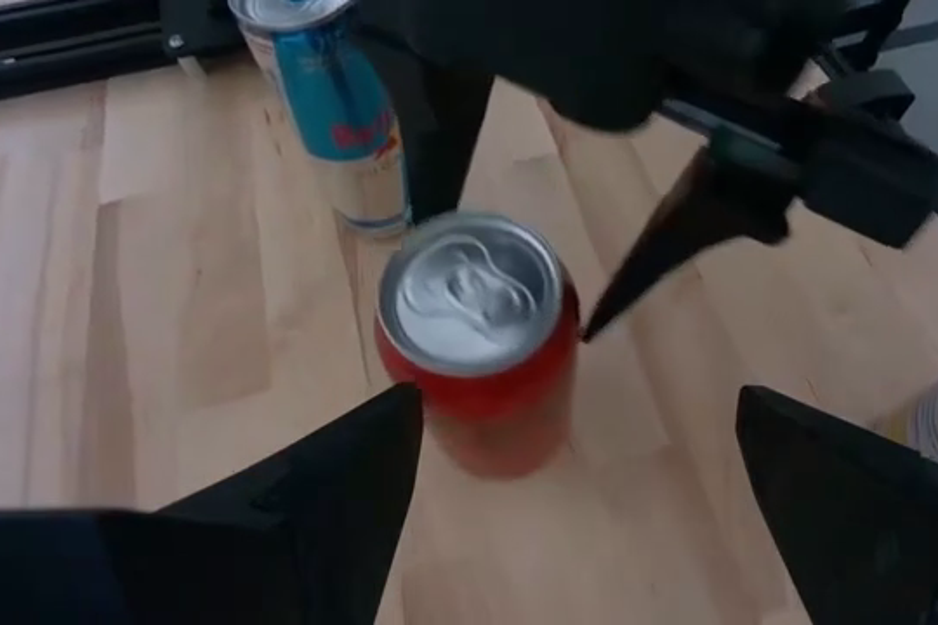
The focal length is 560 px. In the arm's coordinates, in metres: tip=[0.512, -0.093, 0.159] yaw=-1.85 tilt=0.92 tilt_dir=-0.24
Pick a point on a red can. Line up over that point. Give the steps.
Red can: at (475, 339)
Going straight down, the gripper lands at: (586, 558)
Gap right in the picture: about -0.031 m
Gap up in the picture: about 0.037 m
Picture right, in the arm's axes = (cos(yaw), sin(yaw)) = (cos(-1.85), sin(-1.85)) = (-0.276, -0.961)
Picture up, in the arm's axes = (-sin(yaw), cos(yaw)) = (0.961, -0.276)
Move = gap right * picture right + gap up * picture up = -0.031 * (-0.276, -0.961) + 0.037 * (0.961, -0.276) = (0.044, 0.020) m
Target = tip + move = (0.512, -0.093) + (0.044, 0.020) = (0.556, -0.073) m
Length of the move = sqrt(0.044^2 + 0.020^2) = 0.048 m
Lined up already (within 0.02 m)? 0.048 >= 0.02, so no
